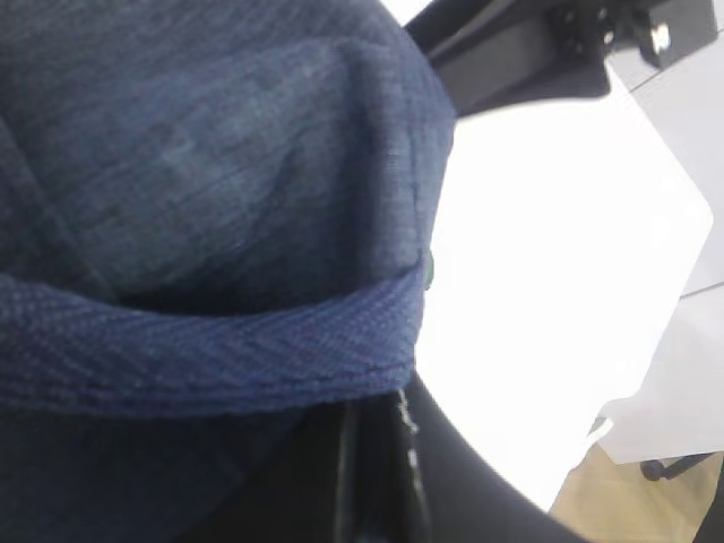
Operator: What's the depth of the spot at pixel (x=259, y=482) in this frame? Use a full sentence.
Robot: The spot at pixel (x=259, y=482) is at a depth of 2.9 inches.
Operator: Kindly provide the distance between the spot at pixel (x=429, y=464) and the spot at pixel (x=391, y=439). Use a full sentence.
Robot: The Euclidean distance from the spot at pixel (x=429, y=464) to the spot at pixel (x=391, y=439) measures 0.5 inches.
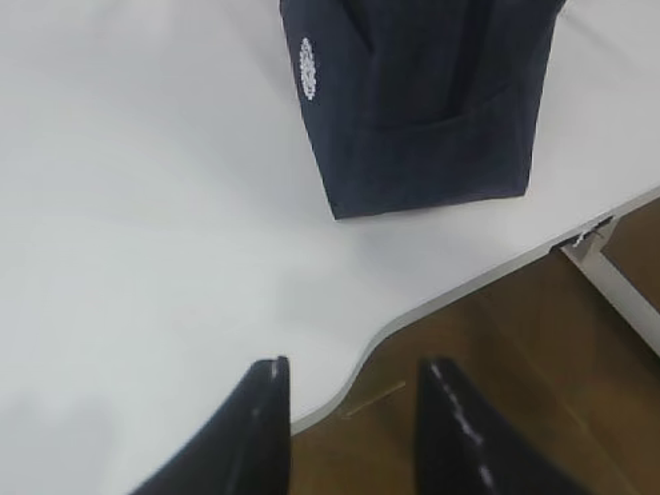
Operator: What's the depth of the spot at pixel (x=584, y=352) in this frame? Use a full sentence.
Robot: The spot at pixel (x=584, y=352) is at a depth of 44.4 inches.
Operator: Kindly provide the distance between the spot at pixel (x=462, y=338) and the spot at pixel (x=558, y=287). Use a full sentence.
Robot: The Euclidean distance from the spot at pixel (x=462, y=338) to the spot at pixel (x=558, y=287) measures 8.3 inches.
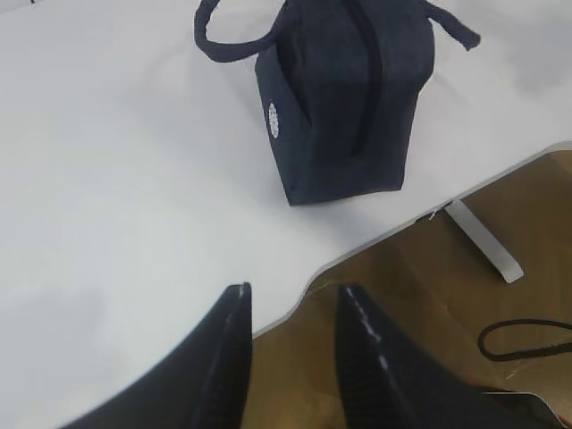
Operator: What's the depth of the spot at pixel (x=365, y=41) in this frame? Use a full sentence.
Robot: The spot at pixel (x=365, y=41) is at a depth of 12.9 inches.
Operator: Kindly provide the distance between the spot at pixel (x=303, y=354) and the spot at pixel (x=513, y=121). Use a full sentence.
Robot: The Euclidean distance from the spot at pixel (x=303, y=354) to the spot at pixel (x=513, y=121) measures 29.9 inches.
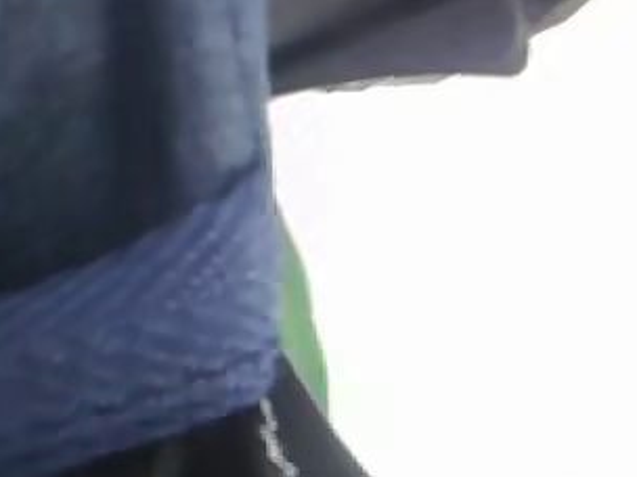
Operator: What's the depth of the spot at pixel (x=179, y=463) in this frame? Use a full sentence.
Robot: The spot at pixel (x=179, y=463) is at a depth of 3.5 inches.
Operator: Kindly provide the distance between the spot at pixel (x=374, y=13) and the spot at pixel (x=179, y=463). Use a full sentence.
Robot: The Euclidean distance from the spot at pixel (x=374, y=13) to the spot at pixel (x=179, y=463) measures 4.8 inches.
